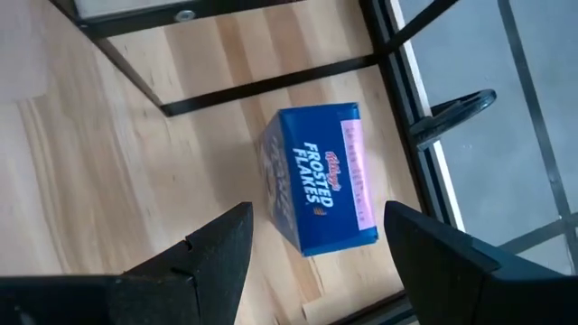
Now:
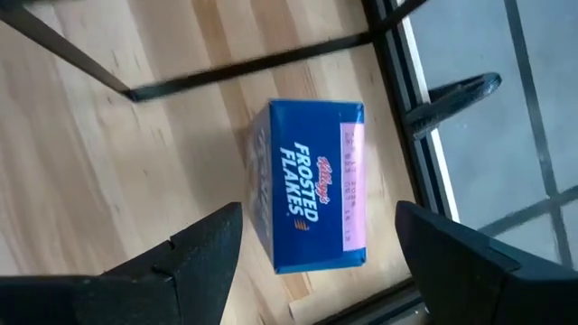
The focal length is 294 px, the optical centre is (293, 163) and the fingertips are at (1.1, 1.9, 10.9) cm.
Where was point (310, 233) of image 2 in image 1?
[328, 217]
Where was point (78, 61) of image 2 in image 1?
[134, 78]
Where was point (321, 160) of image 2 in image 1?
[329, 154]
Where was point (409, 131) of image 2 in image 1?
[413, 144]
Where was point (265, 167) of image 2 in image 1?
[281, 169]
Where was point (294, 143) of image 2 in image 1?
[304, 142]
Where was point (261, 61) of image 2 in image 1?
[277, 81]
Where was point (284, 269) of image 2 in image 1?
[309, 251]
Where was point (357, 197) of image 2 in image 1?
[364, 182]
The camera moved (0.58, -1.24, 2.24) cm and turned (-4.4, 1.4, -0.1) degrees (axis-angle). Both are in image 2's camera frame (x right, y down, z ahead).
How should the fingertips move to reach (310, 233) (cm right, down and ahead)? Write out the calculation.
In image 1: (328, 217)
Lens distortion: small
Without the rotation = (328, 217) rotated by (4.4, -1.4, 0.1) degrees = (320, 194)
Shift in y = 194 - 233 = -39 px
Pixels from centre = 194 - 163 = 31 px
Depth = (focal length * move down - pixels from centre * move ahead) / shift = (294 * (-1.24) - 31 * 2.24) / (-39) = (-364.56 - 69.44) / (-39) = -434 / (-39) = 11.1 cm
Right of the camera = (x - centre x) * depth / focal length = (310 - 293) * 11.1 / 294 = 0.6 cm
Down from the camera = (y - centre y) * depth / focal length = (233 - 163) * 11.1 / 294 = 2.6 cm
From the fingertips = (right, down, depth) - fingertips = (0.6, 2.6, 11.1) - (1.1, 1.9, 10.9) = (-0.5, 0.7, 0.2) cm
If I closed now, would that point be between the fingertips? yes
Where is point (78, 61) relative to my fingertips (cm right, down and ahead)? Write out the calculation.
In image 1: (134, 78)
Lens distortion: small
Without the rotation = (134, 78) rotated by (4.4, -1.4, 0.1) degrees = (120, 51)
Shift in x = 120 - 78 = 42 px
Pixels from centre = 120 - 293 = -173 px
Depth = (focal length * move right - pixels from centre * move ahead) / shift = (294 * 0.58 - (-173) * 2.24) / 42 = (170.52 - (-387.52)) / 42 = 558.04 / 42 = 13.3 cm
Right of the camera: about -9.9 cm
Down from the camera: about -4.7 cm
From the fingertips = (right, down, depth) - fingertips = (-9.9, -4.7, 13.3) - (1.1, 1.9, 10.9) = (-11.0, -6.6, 2.4) cm
If I closed now, would that point be between the fingertips? no
